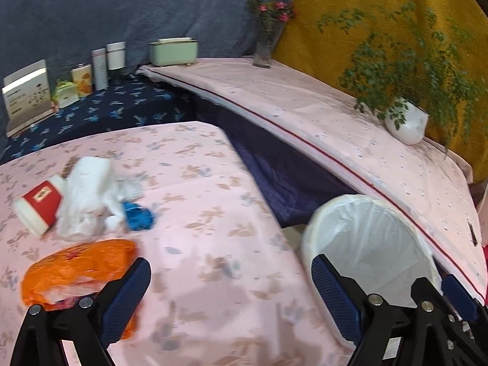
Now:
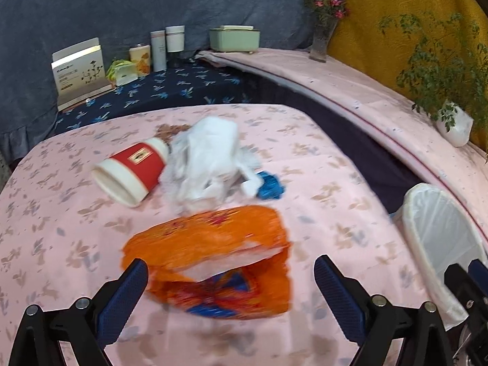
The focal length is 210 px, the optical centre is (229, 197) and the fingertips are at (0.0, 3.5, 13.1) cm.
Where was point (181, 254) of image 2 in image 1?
[42, 283]
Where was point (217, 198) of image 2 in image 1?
[87, 233]
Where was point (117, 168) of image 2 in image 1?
[24, 206]
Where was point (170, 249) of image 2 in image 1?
[38, 278]
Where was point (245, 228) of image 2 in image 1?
[87, 264]
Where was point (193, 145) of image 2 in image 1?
[72, 185]
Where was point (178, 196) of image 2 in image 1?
[58, 232]
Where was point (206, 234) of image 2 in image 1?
[59, 268]
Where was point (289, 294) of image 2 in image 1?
[136, 324]
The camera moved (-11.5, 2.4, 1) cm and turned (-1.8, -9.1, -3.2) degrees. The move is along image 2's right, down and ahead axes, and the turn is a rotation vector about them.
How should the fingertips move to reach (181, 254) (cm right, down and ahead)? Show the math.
In image 1: (42, 283)
Lens distortion: too large to triangulate
Estimated depth ~ 13.3 cm
Right of the camera ~ -3.2 cm
Down from the camera ~ 3.8 cm
From the fingertips = (right, down, depth) - fingertips = (-3.2, 3.8, 13.3) - (0.0, 3.5, 13.1) = (-3.2, 0.3, 0.2) cm
Between the fingers? maybe
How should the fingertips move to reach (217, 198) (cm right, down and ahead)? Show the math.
In image 1: (87, 233)
Lens distortion: too large to triangulate
Estimated depth ~ 19.3 cm
Right of the camera = (x - centre x) * depth / focal length = (217 - 229) * 19.3 / 210 = -1.1 cm
Down from the camera = (y - centre y) * depth / focal length = (198 - 197) * 19.3 / 210 = 0.1 cm
From the fingertips = (right, down, depth) - fingertips = (-1.1, 0.1, 19.3) - (0.0, 3.5, 13.1) = (-1.1, -3.4, 6.2) cm
Between the fingers? no
